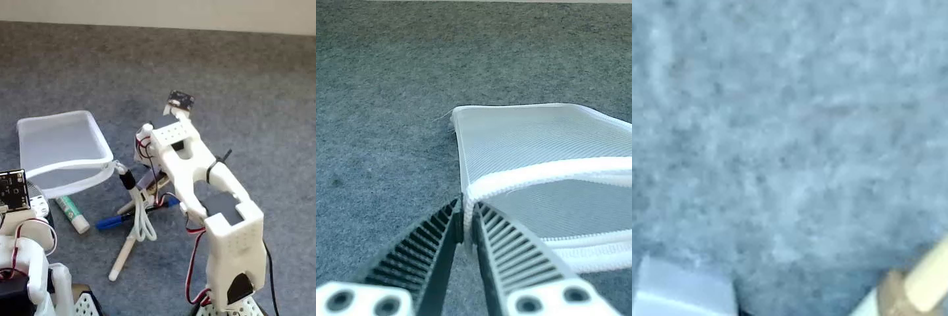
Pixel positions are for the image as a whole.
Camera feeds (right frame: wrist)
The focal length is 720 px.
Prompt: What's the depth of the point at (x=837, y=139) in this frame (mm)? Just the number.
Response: 110

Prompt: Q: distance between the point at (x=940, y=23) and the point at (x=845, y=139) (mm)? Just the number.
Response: 21

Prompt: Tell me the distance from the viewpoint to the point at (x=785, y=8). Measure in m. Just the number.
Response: 0.104

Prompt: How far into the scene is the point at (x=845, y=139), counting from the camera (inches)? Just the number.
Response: 4.3

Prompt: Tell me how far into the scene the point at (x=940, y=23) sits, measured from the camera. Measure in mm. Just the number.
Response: 107

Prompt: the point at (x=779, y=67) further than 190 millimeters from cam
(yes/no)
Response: no

